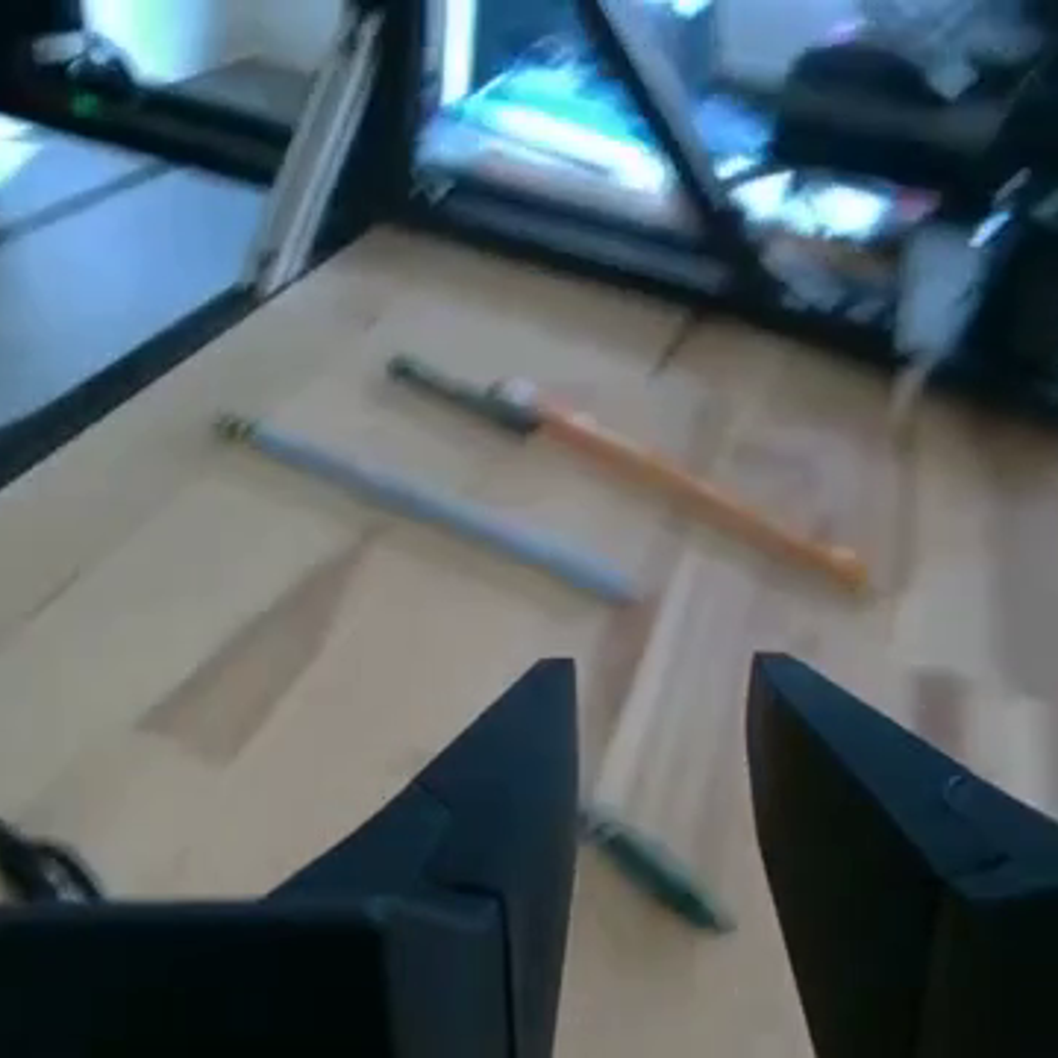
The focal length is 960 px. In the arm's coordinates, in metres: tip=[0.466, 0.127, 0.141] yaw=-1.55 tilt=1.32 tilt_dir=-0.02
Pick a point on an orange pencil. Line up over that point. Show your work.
Orange pencil: at (506, 401)
Going straight down, the gripper lands: below the image
Error right in the image ≈ -0.017 m
Error up in the image ≈ 0.294 m
Image right, in the arm's axes = (cos(yaw), sin(yaw)) = (cos(-1.55), sin(-1.55)) = (0.021, -1.000)
Image up, in the arm's axes = (-sin(yaw), cos(yaw)) = (1.000, 0.021)
Move = error right · image right + error up · image up = -0.017 · (0.021, -1.000) + 0.294 · (1.000, 0.021) = (0.294, 0.023) m
Target = tip + move = (0.466, 0.127) + (0.294, 0.023) = (0.760, 0.150) m
Length of the move = √(0.294² + 0.023²) = 0.295 m
Lined up already (within 0.02 m)? 0.295 ≥ 0.02, so no
